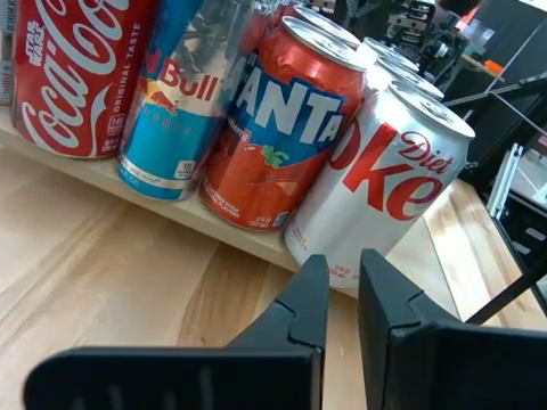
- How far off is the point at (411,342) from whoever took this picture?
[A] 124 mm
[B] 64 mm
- [B] 64 mm
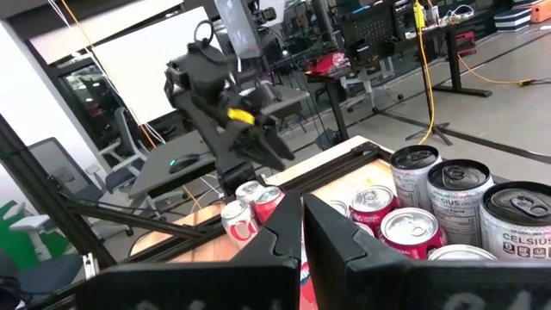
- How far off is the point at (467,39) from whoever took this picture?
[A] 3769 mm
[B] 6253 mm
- [A] 3769 mm
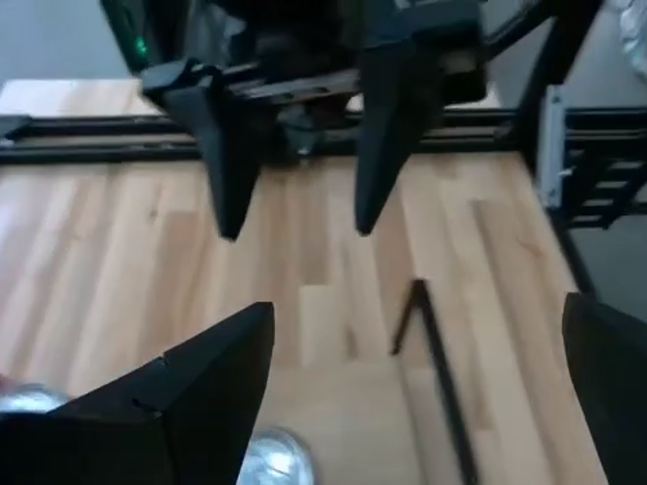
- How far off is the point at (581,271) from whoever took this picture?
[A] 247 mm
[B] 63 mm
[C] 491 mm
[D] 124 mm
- [C] 491 mm
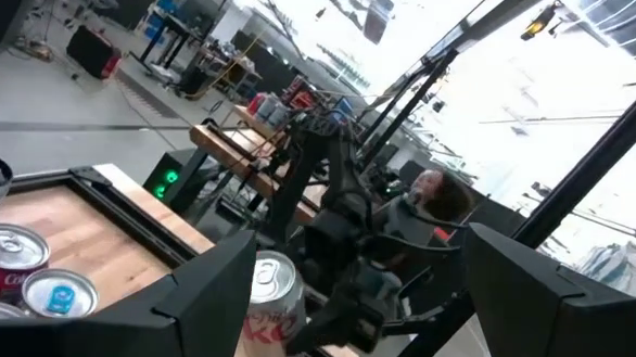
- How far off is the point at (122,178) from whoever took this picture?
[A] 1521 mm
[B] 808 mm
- [B] 808 mm
